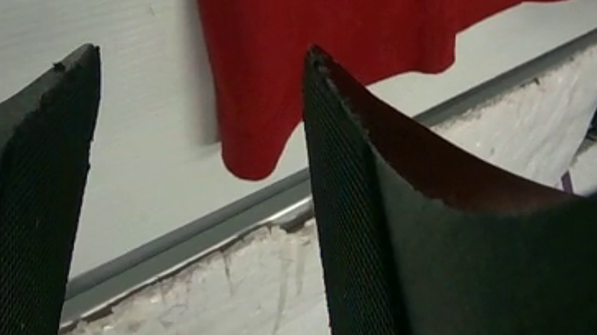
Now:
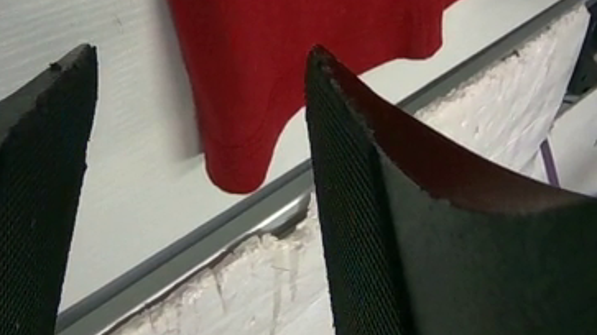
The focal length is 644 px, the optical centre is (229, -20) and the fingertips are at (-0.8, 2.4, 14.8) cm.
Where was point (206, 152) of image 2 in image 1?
[222, 140]
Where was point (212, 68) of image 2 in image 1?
[233, 61]
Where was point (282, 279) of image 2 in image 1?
[288, 273]
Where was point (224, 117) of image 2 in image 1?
[240, 108]
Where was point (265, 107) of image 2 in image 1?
[279, 103]
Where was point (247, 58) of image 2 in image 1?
[265, 56]
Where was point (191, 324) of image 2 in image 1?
[199, 302]
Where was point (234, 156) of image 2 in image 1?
[248, 146]
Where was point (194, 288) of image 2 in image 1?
[204, 268]
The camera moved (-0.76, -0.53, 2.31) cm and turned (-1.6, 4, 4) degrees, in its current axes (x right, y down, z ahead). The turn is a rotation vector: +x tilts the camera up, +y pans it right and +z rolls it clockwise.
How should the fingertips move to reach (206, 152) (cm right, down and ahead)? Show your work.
In image 1: (222, 140)
Lens distortion: small
Corrected for the turn = (222, 140) rotated by (1.6, -4, -4) degrees = (188, 123)
Parallax in y = 123 - 152 = -29 px
Pixels from centre = 123 - (-20) = 143 px
Depth = (focal length × move down - pixels from centre × move ahead) / parallax = (644 × (-0.53) - 143 × 2.31) / (-29) = (-341.32 - 330.33) / (-29) = -671.65 / (-29) = 23.2 cm
Right of the camera = (x - centre x) × depth / focal length = (206 - 229) × 23.2 / 644 = -0.8 cm
Down from the camera = (y - centre y) × depth / focal length = (152 - (-20)) × 23.2 / 644 = 6.2 cm
From the fingertips = (right, down, depth) - fingertips = (-0.8, 6.2, 23.2) - (-0.8, 2.4, 14.8) = (0.0, 3.8, 8.4) cm
If I closed now, would that point be between the fingertips? no
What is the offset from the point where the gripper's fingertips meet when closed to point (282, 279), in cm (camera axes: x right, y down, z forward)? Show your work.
In image 1: (288, 273)
Lens distortion: small
Corrected for the turn = (288, 273) rotated by (1.6, -4, -4) degrees = (262, 247)
Parallax in y = 247 - 279 = -32 px
Pixels from centre = 247 - (-20) = 267 px
Depth = (focal length × move down - pixels from centre × move ahead) / parallax = (644 × (-0.53) - 267 × 2.31) / (-32) = (-341.32 - 616.77) / (-32) = -958.09 / (-32) = 29.9 cm
Right of the camera ≈ 2.5 cm
Down from the camera ≈ 14.1 cm
From the fingertips = (right, down, depth) - fingertips = (2.5, 14.1, 29.9) - (-0.8, 2.4, 14.8) = (3.3, 11.7, 15.1) cm
If I closed now, would that point be between the fingertips? no
